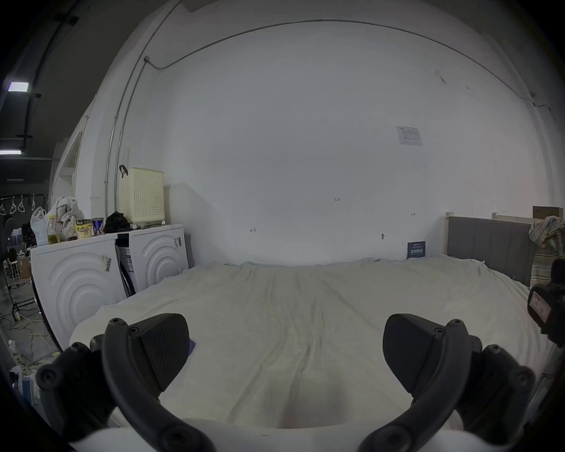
**Question:** From where the camera sits, does the spot at pixel column 183, row 220 lie nearer than the spot at pixel column 312, row 206?
**Answer:** nope

**Question:** dist the spot at pixel column 413, row 251 to the spot at pixel column 211, row 219 (meters)?
**Answer:** roughly 1.66 meters

**Question:** Say how much deeper the spot at pixel column 275, row 113 sits than the spot at pixel column 379, row 274. In meters, please.
**Answer:** roughly 0.37 meters

**Question:** Is the spot at pixel column 413, row 251 further away from the camera than the spot at pixel column 211, row 219?
**Answer:** nope

